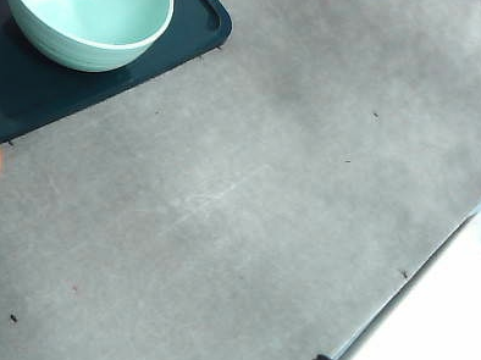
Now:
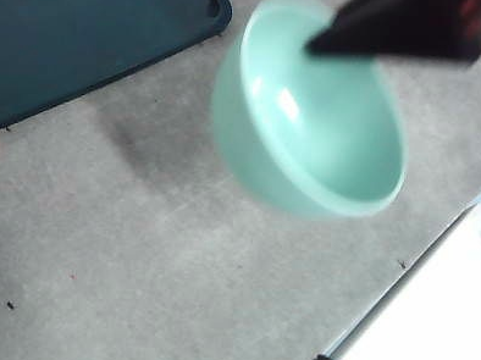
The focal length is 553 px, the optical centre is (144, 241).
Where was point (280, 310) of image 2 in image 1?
[282, 320]
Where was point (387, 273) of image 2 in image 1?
[389, 283]
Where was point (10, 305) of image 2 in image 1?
[13, 318]
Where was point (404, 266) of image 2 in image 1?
[406, 276]
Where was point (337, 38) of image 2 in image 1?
moved
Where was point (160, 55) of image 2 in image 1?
[161, 68]
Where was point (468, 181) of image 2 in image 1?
[468, 190]
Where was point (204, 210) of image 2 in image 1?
[205, 221]
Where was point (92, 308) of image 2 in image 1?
[94, 319]
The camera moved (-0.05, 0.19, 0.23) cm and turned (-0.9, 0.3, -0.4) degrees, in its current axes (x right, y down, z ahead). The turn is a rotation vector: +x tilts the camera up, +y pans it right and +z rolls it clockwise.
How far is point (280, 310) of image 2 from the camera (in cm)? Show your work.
In image 1: (282, 320)
Lens distortion: small
Corrected for the turn = (282, 320) rotated by (0.9, -0.3, 0.4) degrees = (278, 312)
Disparity in x = 278 - 280 = -2 px, too small to triangulate
Depth ≈ 40.2 cm
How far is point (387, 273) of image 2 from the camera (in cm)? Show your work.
In image 1: (389, 283)
Lens distortion: small
Corrected for the turn = (389, 283) rotated by (0.9, -0.3, 0.4) degrees = (385, 276)
Disparity in y = 276 - 273 = 3 px, too small to triangulate
Depth ≈ 45.2 cm
